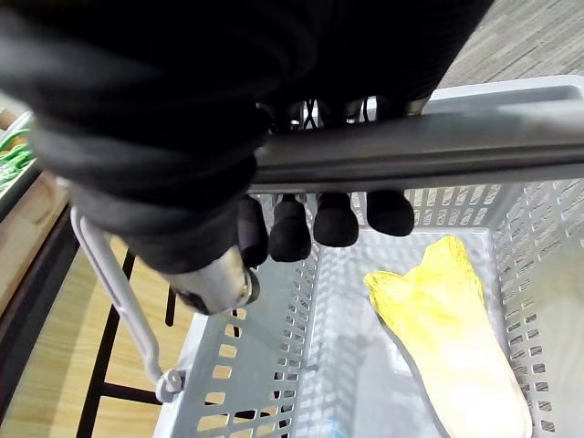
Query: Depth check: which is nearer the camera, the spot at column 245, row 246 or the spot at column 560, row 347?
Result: the spot at column 245, row 246
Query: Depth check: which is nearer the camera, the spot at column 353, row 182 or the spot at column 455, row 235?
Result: the spot at column 353, row 182
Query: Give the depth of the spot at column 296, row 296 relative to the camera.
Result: 32.7 cm
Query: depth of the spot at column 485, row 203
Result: 30.2 cm
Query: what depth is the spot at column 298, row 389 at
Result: 31.8 cm
